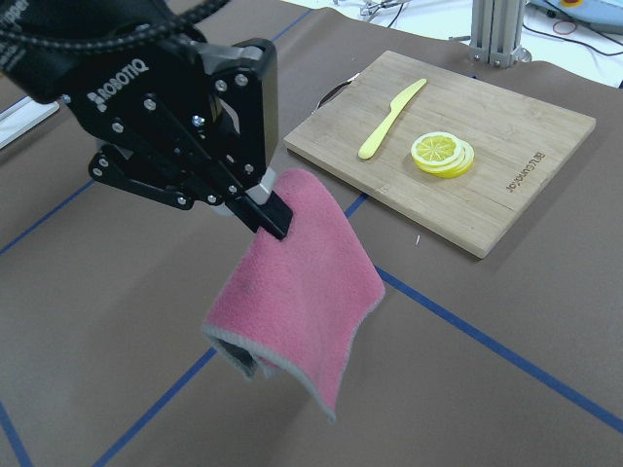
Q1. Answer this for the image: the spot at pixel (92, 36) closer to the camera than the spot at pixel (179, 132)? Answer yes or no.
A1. Yes.

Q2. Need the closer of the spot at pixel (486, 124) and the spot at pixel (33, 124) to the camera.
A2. spot at pixel (486, 124)

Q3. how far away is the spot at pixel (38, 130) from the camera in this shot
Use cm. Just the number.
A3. 86

